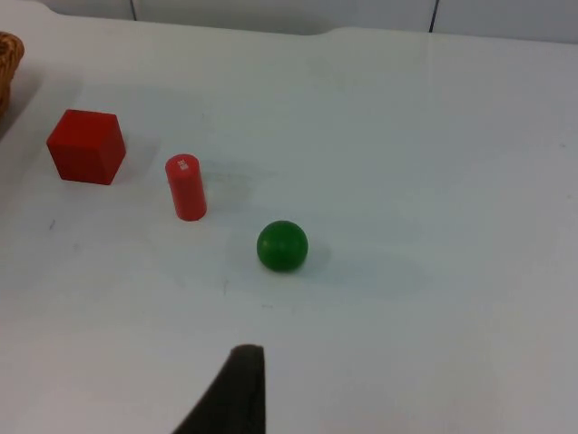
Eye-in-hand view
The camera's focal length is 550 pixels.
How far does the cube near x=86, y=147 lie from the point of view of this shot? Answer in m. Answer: Around 0.506 m.
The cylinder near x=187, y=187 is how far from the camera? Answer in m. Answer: 0.478 m from the camera.
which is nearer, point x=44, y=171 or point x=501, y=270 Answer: Point x=501, y=270, I think.
